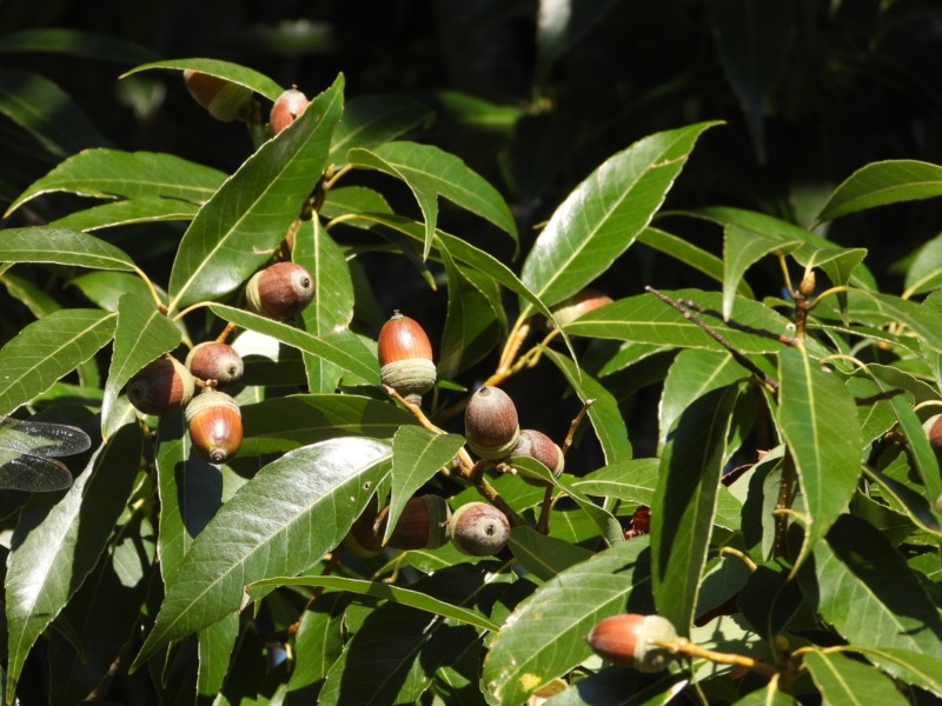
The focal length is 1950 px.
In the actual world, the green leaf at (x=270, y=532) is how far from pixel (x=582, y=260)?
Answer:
approx 5.4 in
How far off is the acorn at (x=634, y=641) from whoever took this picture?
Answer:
It's about 16.3 in away.
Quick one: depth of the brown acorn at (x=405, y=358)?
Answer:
The brown acorn at (x=405, y=358) sits about 19.2 in away.
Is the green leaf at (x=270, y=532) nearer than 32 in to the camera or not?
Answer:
Yep
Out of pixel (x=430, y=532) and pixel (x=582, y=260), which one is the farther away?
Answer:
Pixel (x=582, y=260), it's more distant.
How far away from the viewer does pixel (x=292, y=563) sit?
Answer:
18.1 in or so.
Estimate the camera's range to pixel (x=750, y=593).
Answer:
Roughly 17.4 in from the viewpoint.
